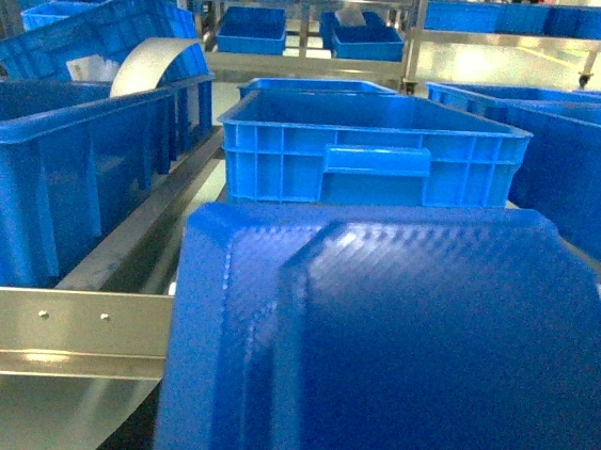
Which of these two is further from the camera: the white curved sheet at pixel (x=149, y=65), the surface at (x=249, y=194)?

The white curved sheet at pixel (x=149, y=65).

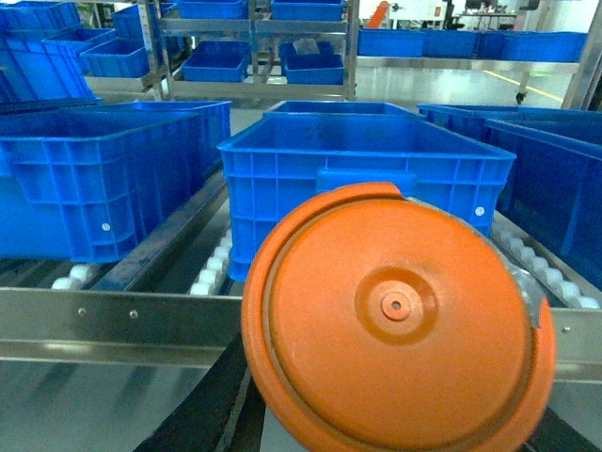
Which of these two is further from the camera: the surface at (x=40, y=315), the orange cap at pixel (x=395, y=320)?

The surface at (x=40, y=315).

